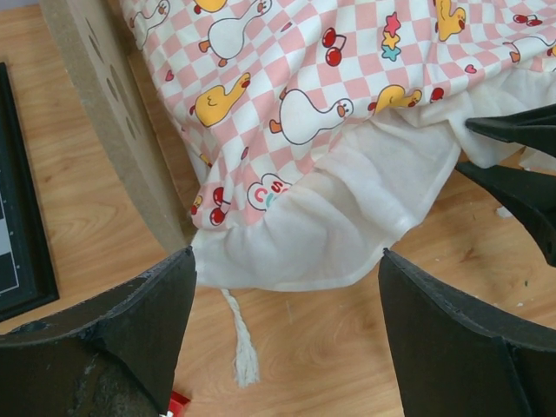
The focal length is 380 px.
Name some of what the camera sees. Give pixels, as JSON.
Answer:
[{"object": "twisted white tie", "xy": [242, 347]}]

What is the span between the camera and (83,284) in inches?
15.34

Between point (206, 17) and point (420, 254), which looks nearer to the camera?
point (206, 17)

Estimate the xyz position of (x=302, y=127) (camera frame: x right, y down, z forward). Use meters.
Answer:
(0.018, -0.057, 0.262)

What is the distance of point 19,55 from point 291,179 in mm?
439

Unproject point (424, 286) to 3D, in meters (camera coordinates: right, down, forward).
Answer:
(0.041, 0.022, 0.102)

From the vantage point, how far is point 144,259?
0.399m

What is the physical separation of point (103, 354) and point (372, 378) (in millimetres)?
342

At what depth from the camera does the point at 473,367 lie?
7.2 cm

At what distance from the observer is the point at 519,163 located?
1.161 feet

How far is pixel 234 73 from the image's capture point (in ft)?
0.857

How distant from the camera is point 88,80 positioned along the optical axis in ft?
0.608

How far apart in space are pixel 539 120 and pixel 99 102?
28.6cm

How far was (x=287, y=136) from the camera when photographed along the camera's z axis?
0.860 feet

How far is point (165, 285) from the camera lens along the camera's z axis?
0.111m

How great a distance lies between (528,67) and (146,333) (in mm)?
381

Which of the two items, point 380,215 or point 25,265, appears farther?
point 25,265

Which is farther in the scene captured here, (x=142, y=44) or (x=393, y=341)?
(x=142, y=44)
